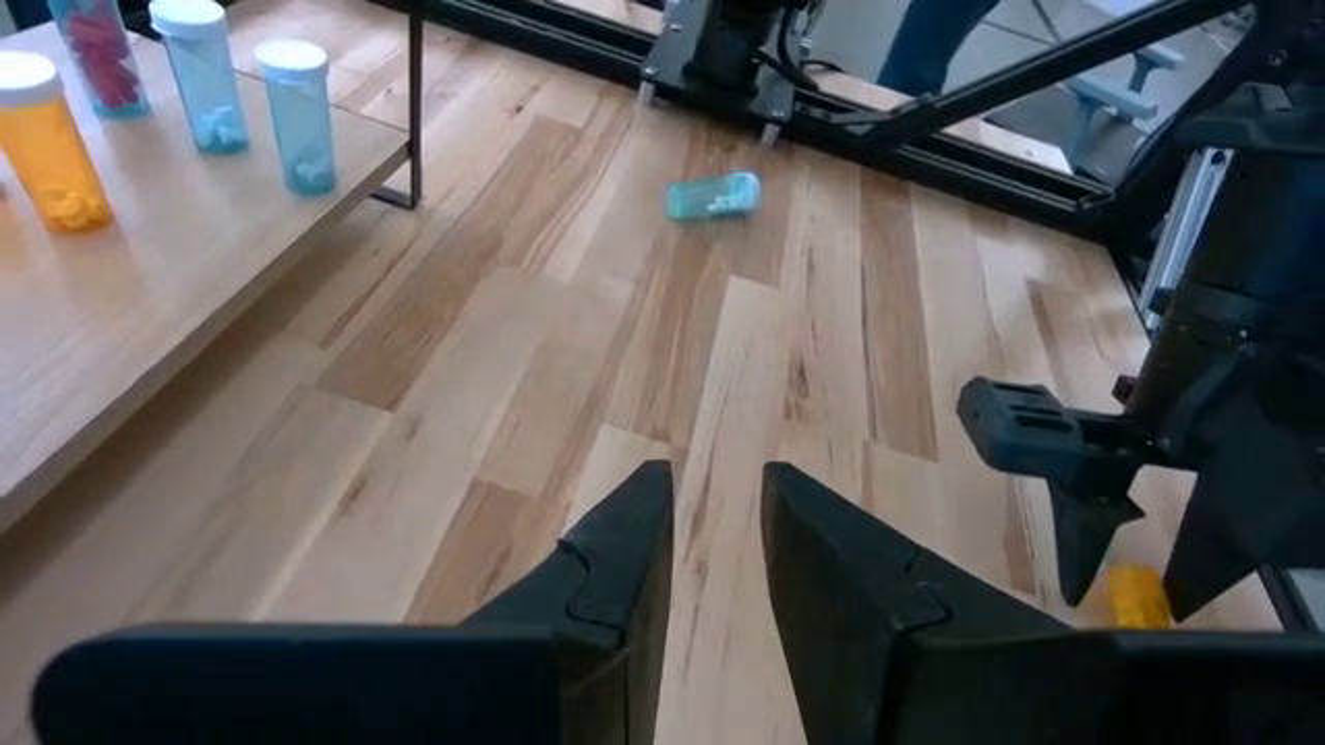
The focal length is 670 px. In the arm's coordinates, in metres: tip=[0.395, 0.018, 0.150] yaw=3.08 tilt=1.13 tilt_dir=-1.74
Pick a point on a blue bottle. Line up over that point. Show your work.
Blue bottle: at (292, 61)
Spot straight below the gripper: below the image
Error right in the image ~ -0.156 m
Error up in the image ~ 0.219 m
Image right, in the arm's axes = (cos(yaw), sin(yaw)) = (cos(3.08), sin(3.08)) = (-0.998, 0.062)
Image up, in the arm's axes = (-sin(yaw), cos(yaw)) = (-0.062, -0.998)
Move = error right * image right + error up * image up = -0.156 * (-0.998, 0.062) + 0.219 * (-0.062, -0.998) = (0.142, -0.228) m
Goal = tip + move = (0.395, 0.018) + (0.142, -0.228) = (0.537, -0.210) m
Length of the move = sqrt(0.142**2 + (-0.228)**2) = 0.269 m
Lined up already (within 0.02 m)? 0.269 >= 0.02, so no
